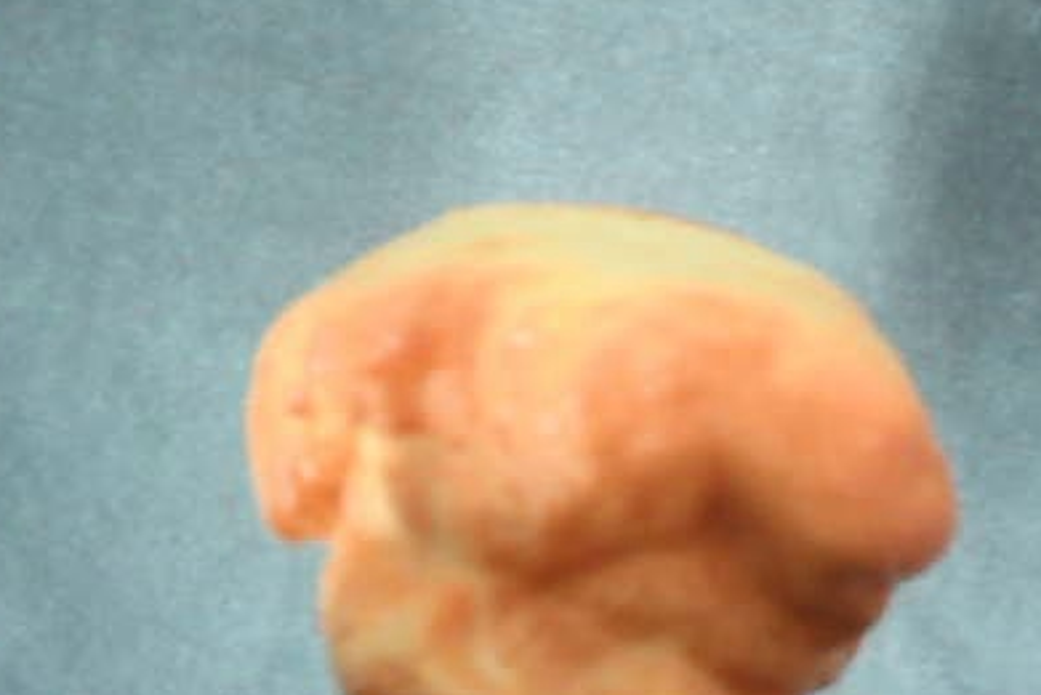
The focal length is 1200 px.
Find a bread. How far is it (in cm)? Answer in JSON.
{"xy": [600, 539], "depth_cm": 7.2}
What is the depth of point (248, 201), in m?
0.281
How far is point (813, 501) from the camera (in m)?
0.075
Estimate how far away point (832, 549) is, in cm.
7.5
